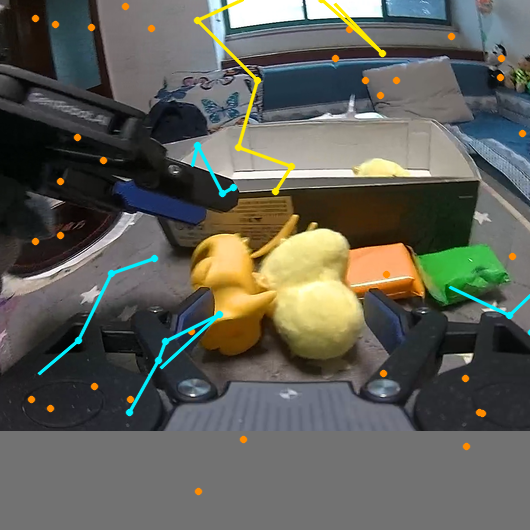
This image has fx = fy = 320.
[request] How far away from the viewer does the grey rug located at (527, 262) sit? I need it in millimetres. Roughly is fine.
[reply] 212
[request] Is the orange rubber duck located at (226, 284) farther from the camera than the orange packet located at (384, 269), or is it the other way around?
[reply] orange packet
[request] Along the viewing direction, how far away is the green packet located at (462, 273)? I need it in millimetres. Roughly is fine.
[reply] 191
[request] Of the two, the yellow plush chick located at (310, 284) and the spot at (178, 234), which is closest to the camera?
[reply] yellow plush chick located at (310, 284)
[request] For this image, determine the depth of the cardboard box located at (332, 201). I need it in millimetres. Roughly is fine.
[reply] 234
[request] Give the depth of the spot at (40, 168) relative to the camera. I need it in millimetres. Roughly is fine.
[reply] 131
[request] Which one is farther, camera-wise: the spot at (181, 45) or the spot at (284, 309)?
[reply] spot at (181, 45)
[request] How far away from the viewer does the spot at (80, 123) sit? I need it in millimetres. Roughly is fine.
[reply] 108
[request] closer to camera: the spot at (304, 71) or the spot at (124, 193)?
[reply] spot at (124, 193)
